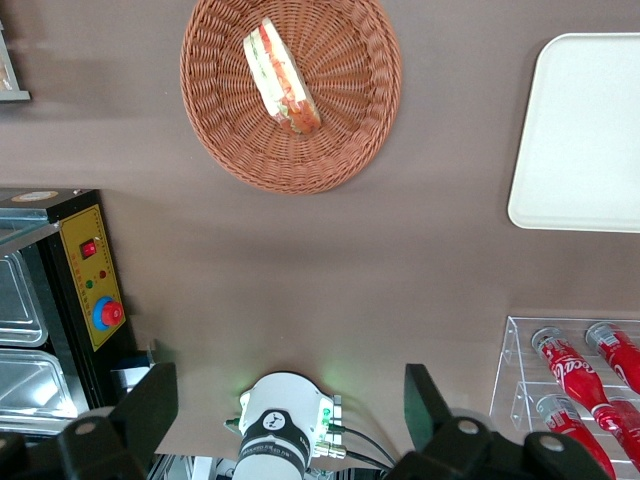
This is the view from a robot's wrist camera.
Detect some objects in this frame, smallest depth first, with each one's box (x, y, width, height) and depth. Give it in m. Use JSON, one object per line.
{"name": "wrapped sandwich", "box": [243, 18, 78, 116], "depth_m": 0.451}
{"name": "brown wicker basket", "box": [181, 0, 220, 194], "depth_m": 0.529}
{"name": "red soda bottle", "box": [532, 327, 87, 105], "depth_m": 0.548}
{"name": "white tray", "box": [508, 33, 132, 199], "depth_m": 0.559}
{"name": "red soda bottle", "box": [536, 394, 80, 85], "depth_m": 0.562}
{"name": "red soda bottle", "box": [585, 322, 55, 71], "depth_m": 0.609}
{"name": "clear plastic container", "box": [0, 252, 48, 96], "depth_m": 0.634}
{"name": "clear plastic container", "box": [490, 317, 150, 163], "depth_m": 0.670}
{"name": "clear plastic container", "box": [0, 349, 78, 75], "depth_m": 0.679}

